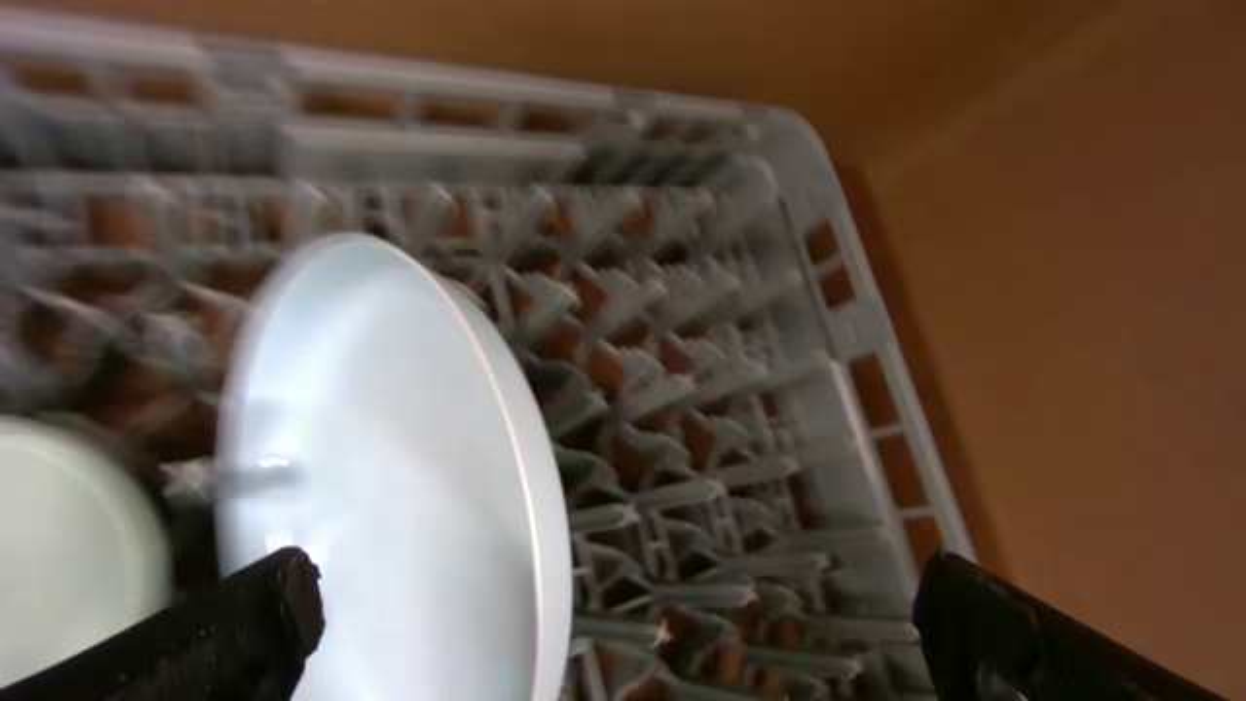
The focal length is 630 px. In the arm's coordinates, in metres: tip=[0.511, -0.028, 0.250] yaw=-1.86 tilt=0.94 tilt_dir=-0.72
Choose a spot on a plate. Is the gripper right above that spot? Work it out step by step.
Plate: pixel (386, 454)
Spot straight below the gripper: (407, 595)
Gap right in the picture ≈ -0.013 m
Gap up in the picture ≈ 0.046 m
Picture right, in the arm's axes = (cos(yaw), sin(yaw)) = (cos(-1.86), sin(-1.86)) = (-0.285, -0.958)
Picture up, in the arm's axes = (-sin(yaw), cos(yaw)) = (0.958, -0.285)
Move = gap right × picture right + gap up × picture up = -0.013 × (-0.285, -0.958) + 0.046 × (0.958, -0.285) = (0.048, -0.001) m
New position = tip + move = (0.511, -0.028) + (0.048, -0.001) = (0.559, -0.029) m
Length of the move = √(0.048² + (-0.001)²) = 0.048 m
Lined up (within 0.02 m)? 0.048 ≥ 0.02, so no
